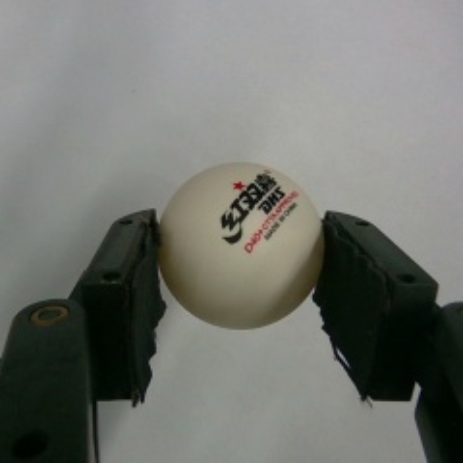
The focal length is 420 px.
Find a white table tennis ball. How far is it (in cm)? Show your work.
Pixel: (242, 226)
Endpoints: (241, 163), (241, 326)
Size in the image = 326 - 163 = 163 px
True size ≈ 3.8 cm
Depth = focal length × true size / size in the image = 420 × 3.8 / 163 = 9.8 cm
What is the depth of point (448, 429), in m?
0.063
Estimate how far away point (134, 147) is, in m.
0.182
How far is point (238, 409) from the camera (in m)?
0.184
